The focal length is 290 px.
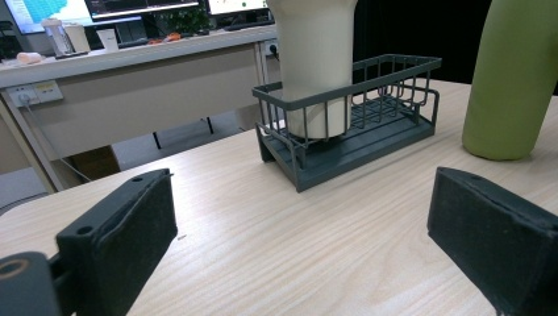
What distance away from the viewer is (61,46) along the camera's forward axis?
1412mm

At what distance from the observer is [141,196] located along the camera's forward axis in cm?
7.6

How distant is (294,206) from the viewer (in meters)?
0.30

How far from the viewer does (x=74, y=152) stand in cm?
138.9

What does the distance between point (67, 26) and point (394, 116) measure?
5.819ft

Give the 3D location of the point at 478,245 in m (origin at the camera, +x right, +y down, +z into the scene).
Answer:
(0.052, 0.023, 0.074)

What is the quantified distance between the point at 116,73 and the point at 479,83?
1451 mm

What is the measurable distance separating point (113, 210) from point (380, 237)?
0.747ft

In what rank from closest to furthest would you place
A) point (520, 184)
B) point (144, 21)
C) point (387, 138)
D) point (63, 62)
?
point (520, 184), point (387, 138), point (63, 62), point (144, 21)

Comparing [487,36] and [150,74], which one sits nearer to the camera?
[487,36]

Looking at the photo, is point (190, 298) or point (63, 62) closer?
point (190, 298)

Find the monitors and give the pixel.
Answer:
(99, 7)

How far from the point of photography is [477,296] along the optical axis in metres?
0.19

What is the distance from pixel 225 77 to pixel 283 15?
1.39 metres

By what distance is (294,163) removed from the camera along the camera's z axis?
31.1 centimetres

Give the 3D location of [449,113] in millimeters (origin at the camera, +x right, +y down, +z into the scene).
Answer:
(283, -73, 471)

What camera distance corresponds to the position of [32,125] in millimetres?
1275

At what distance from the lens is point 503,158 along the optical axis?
32.1 cm
